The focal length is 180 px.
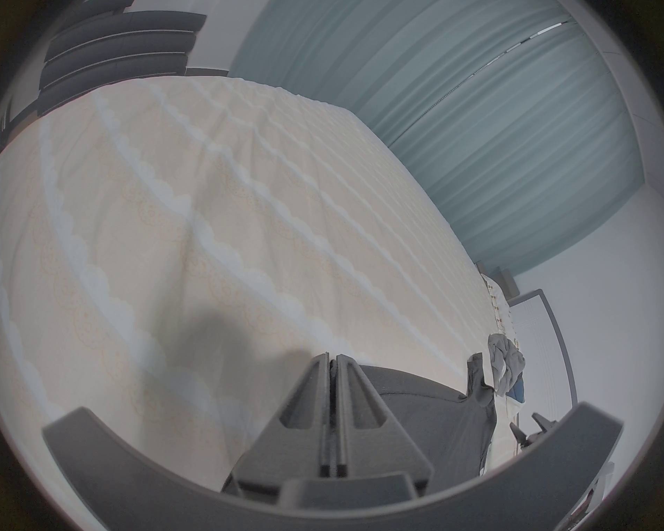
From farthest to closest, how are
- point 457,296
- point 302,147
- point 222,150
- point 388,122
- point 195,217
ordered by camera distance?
1. point 388,122
2. point 457,296
3. point 302,147
4. point 222,150
5. point 195,217

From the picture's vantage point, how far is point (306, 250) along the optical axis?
0.536 feet

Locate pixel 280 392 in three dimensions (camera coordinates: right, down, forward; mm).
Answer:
(-32, 79, 97)

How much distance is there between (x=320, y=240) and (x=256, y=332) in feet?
0.354

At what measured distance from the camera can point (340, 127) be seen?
477mm

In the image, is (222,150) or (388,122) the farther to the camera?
(388,122)

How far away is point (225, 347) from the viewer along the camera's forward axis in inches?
3.54

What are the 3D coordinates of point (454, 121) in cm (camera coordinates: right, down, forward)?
(81.1, -95.8, 85.5)

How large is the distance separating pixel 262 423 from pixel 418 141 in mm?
1500

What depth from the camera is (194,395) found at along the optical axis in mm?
67

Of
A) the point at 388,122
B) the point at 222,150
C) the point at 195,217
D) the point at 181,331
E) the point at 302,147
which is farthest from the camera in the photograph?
the point at 388,122

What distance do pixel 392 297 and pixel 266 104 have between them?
1.315 feet

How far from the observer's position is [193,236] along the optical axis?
4.06 inches

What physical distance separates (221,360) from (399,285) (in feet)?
0.738

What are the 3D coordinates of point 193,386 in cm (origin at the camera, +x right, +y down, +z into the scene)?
(-7.3, 6.4, 6.9)

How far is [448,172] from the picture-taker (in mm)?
1078

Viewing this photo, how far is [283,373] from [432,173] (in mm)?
1482

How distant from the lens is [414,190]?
0.701m

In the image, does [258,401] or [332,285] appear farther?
[332,285]

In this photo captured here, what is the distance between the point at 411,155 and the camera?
1118 mm

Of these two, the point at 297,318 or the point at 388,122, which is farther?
the point at 388,122

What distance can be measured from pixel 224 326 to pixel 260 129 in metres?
0.261

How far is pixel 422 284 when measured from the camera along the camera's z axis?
30.1 cm
